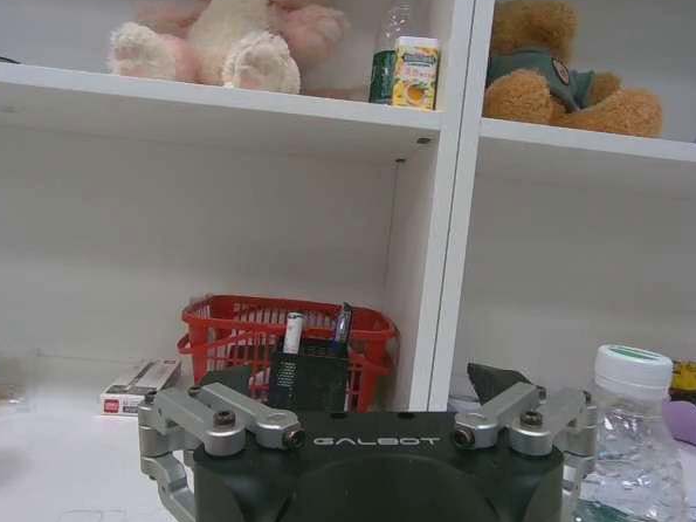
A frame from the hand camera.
[request] what depth is the white cap located at 631,371 at
Use a full sentence.
[reply] In this image, the depth of the white cap located at 631,371 is roughly 22.1 cm.
[request] camera to the spot at pixel 47,156 distance pls
Use a full sentence.
[reply] The spot at pixel 47,156 appears at a camera distance of 63.7 cm.
[request] Which is at less depth: the spot at pixel 252,324 or the spot at pixel 479,268? Use a full sentence.
[reply] Checking the spot at pixel 252,324 against the spot at pixel 479,268, the one with less depth is the spot at pixel 252,324.
[request] Which is the more faraway one, the spot at pixel 315,280 or the spot at pixel 486,118? Use a full sentence.
[reply] In terms of distance to the camera, between the spot at pixel 315,280 and the spot at pixel 486,118 the larger belongs to the spot at pixel 315,280.
[request] How far is the spot at pixel 76,163 from where the picture was taken? Use a full sentence.
[reply] The image puts the spot at pixel 76,163 at a depth of 64.1 cm.
[request] Depth reading at the spot at pixel 104,57? Use a full sentence.
[reply] Measured from the camera, the spot at pixel 104,57 is 63.4 cm away.
